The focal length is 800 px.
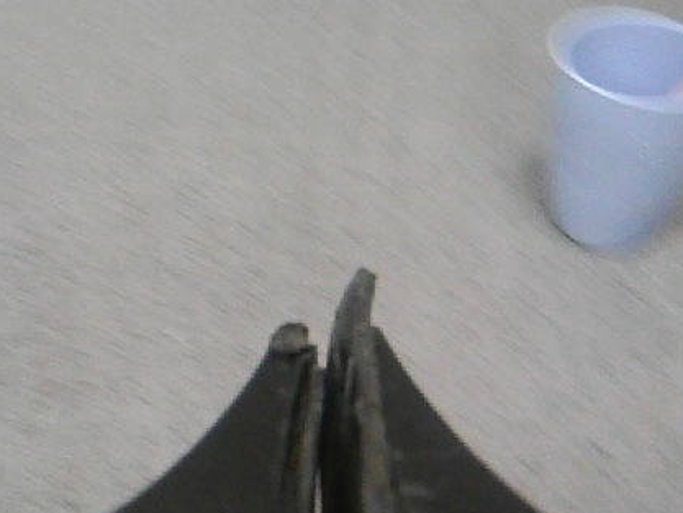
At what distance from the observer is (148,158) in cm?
49.6

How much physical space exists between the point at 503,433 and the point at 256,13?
1.287 feet

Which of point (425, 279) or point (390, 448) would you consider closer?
point (390, 448)

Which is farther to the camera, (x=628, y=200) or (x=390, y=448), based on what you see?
(x=628, y=200)

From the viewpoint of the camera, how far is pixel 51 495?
0.342 m

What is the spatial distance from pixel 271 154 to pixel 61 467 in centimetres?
22.5

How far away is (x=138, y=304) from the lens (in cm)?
41.4

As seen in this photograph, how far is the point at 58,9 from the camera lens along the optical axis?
24.35 inches

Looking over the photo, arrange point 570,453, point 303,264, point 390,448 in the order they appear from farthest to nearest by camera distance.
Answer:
point 303,264 > point 570,453 > point 390,448

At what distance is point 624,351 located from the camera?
1.282 feet

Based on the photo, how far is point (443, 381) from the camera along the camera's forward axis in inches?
14.97

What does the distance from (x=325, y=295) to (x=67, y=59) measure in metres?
0.292

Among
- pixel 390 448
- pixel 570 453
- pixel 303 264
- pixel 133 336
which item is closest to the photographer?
pixel 390 448

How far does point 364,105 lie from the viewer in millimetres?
532

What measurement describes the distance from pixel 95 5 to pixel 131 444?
0.397m

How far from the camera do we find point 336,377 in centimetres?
11.5

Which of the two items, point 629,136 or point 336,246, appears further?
point 336,246

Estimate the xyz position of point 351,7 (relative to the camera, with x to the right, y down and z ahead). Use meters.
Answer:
(0.008, -0.196, 0.622)

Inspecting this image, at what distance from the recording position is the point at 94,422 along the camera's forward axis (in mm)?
367

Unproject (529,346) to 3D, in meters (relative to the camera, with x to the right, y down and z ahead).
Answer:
(0.091, 0.043, 0.394)

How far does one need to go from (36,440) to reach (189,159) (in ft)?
0.648

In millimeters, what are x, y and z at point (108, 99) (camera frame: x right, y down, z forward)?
(-158, -107, 538)

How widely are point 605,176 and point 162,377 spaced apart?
23.6 cm
